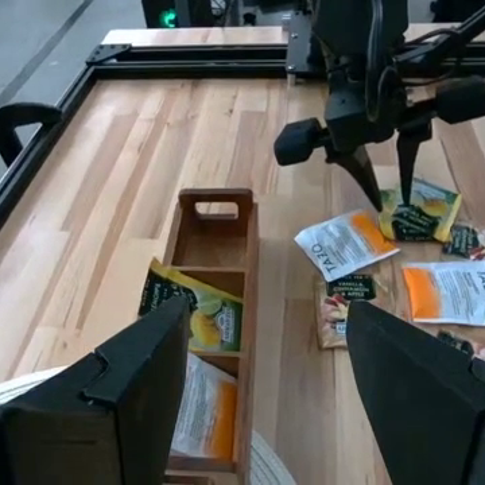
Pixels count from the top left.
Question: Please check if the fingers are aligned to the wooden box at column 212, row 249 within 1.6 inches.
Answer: No.

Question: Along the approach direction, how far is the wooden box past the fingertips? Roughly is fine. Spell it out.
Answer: Twelve inches.

